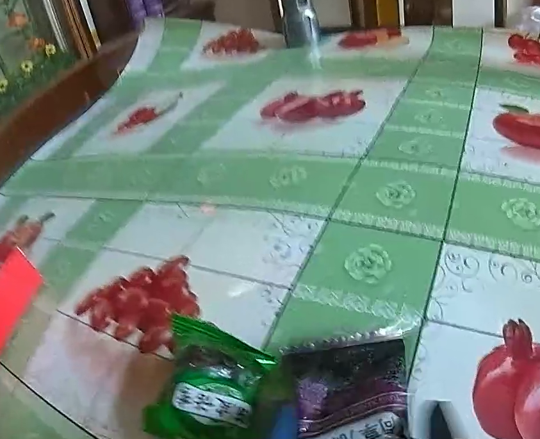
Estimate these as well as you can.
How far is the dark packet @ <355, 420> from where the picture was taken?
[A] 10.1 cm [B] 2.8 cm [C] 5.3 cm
A
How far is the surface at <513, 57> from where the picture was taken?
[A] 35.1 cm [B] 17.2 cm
A
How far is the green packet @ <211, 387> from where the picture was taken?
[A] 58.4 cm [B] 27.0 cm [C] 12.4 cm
C
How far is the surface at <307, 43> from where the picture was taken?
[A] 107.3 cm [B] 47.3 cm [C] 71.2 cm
B
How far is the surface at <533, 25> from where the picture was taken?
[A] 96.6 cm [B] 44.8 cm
A
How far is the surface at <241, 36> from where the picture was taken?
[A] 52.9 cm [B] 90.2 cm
A
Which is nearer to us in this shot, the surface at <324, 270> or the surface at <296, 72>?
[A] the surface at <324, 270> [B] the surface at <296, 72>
A
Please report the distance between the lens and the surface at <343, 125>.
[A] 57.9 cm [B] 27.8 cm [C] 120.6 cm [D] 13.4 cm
B
